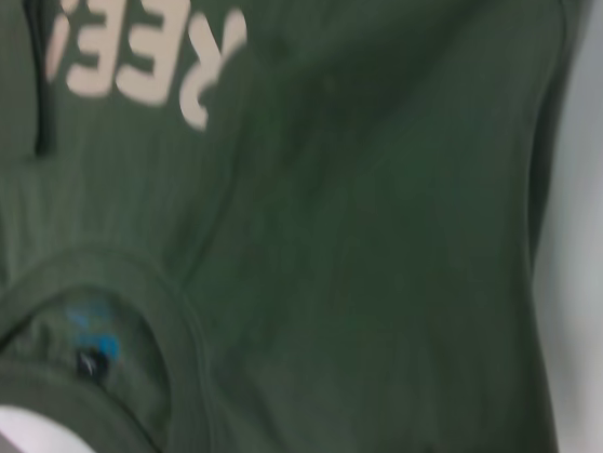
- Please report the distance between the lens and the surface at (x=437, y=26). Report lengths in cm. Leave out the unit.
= 24.8
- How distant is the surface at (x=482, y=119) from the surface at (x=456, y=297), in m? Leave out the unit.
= 0.067
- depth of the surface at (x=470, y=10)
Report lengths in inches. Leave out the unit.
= 9.6
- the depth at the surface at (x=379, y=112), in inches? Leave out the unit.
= 10.3
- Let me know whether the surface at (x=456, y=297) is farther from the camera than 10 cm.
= yes
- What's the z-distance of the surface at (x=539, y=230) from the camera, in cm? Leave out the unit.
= 22.6
